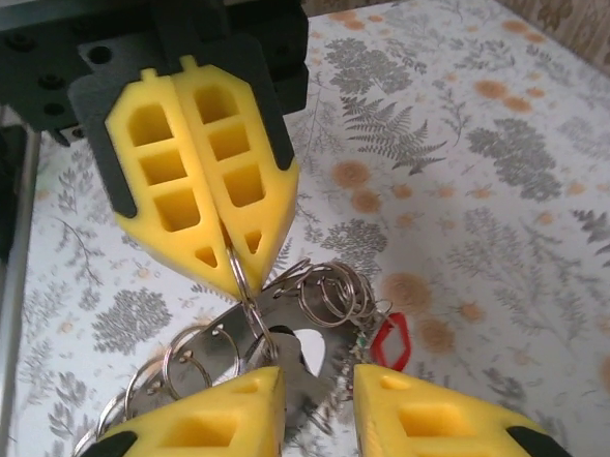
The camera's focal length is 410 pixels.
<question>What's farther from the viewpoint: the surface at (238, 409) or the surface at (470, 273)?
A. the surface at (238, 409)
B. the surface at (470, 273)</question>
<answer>B.</answer>
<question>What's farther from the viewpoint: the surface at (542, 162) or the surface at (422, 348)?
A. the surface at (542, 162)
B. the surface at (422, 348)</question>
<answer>A.</answer>
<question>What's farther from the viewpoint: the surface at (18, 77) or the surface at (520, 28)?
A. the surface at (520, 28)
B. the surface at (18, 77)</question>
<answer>A.</answer>
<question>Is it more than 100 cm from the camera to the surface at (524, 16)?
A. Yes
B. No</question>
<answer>B.</answer>
